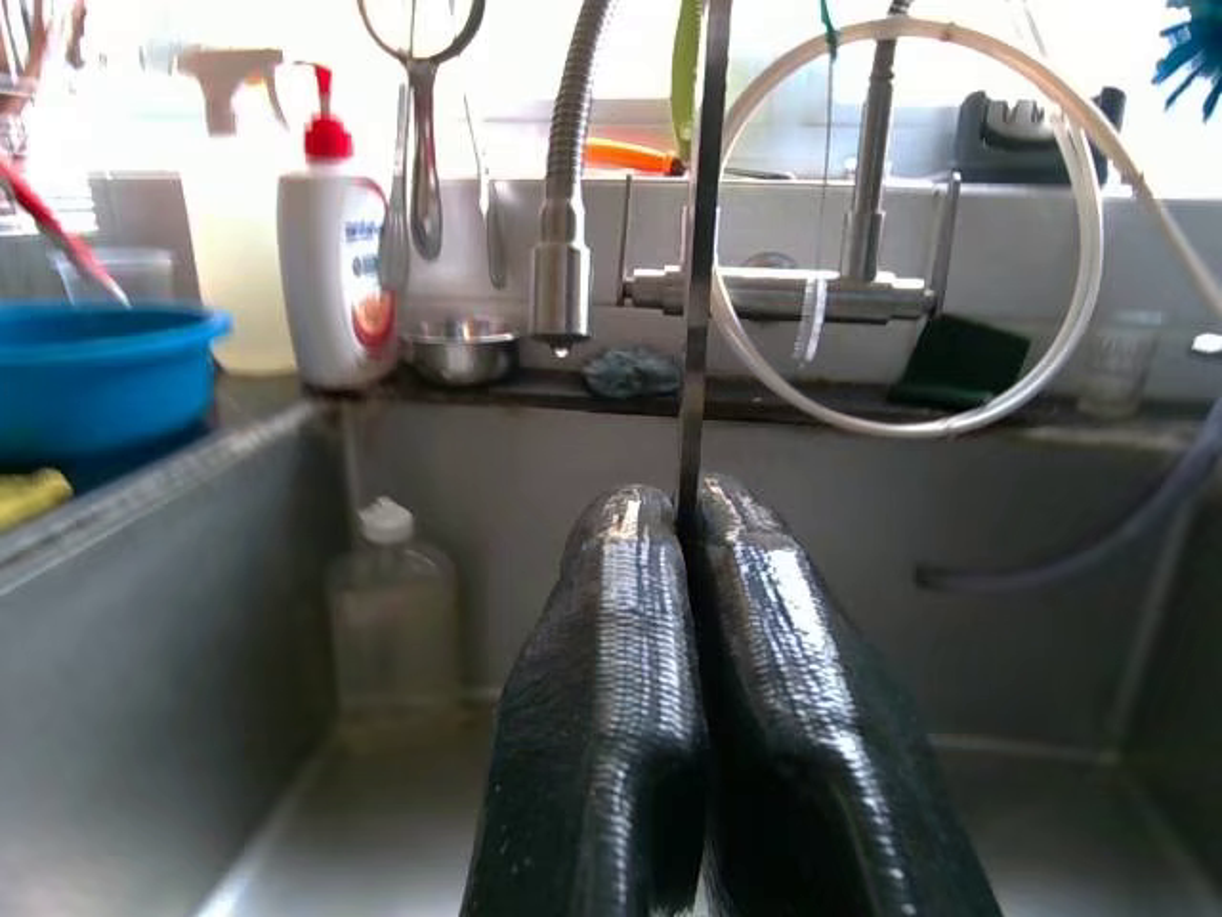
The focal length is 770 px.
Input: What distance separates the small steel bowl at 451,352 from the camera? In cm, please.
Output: ~48.6 centimetres
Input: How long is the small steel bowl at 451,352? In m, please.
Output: ~0.073 metres
